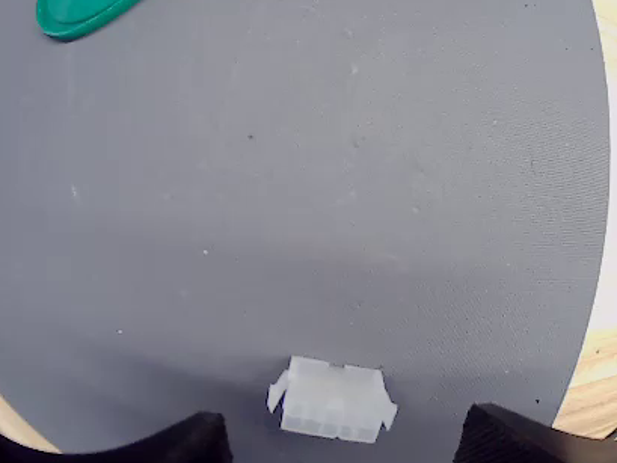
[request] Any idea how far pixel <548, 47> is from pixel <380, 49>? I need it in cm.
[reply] Estimated: 5.2 cm.
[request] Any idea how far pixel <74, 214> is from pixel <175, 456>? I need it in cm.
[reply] Estimated: 8.5 cm.
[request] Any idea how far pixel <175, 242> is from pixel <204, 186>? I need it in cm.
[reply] Estimated: 1.7 cm.
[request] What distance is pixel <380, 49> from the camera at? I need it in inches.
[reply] I'd say 3.9 in.
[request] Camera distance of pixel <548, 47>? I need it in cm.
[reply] 9.5 cm.
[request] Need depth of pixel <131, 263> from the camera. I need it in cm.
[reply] Roughly 11.0 cm.
